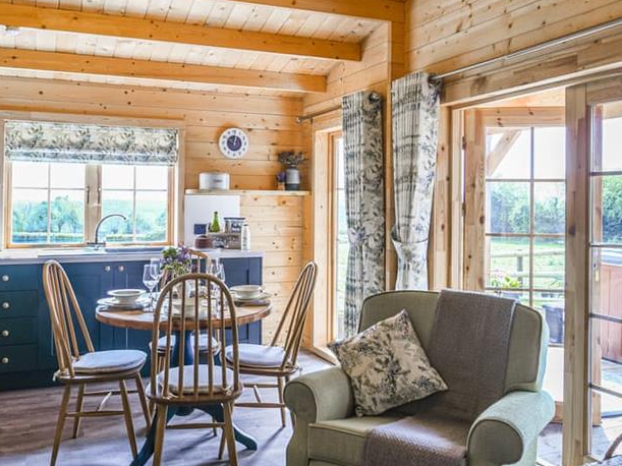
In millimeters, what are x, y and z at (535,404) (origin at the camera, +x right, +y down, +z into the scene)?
(880, 670, 2479)

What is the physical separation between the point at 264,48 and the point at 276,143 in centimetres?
161

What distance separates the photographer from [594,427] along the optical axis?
3.01 meters

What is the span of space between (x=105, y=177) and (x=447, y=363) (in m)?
3.99

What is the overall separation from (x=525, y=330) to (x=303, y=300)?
147 cm

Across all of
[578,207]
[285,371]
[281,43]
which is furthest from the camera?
[281,43]

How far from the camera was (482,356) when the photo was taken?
109 inches

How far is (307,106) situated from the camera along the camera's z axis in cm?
616

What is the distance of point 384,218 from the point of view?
439 centimetres

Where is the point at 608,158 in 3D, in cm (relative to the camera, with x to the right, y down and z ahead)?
(137, -34, 287)

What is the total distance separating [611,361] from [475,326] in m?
0.66

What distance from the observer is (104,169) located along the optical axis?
5.83 metres

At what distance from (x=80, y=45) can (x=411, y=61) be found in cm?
251

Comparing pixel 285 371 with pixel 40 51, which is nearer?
pixel 285 371

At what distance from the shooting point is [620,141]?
9.18 feet

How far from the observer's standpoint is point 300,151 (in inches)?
248

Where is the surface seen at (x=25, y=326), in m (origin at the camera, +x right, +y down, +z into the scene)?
(-2.11, 0.69, 4.94)

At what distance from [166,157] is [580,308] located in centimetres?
400

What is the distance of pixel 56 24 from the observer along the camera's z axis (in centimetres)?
422

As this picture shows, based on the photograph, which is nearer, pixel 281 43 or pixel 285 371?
pixel 285 371

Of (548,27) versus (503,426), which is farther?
(548,27)

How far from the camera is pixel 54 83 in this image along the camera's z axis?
5578 mm

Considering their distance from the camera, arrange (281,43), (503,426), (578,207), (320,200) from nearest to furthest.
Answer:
(503,426)
(578,207)
(281,43)
(320,200)
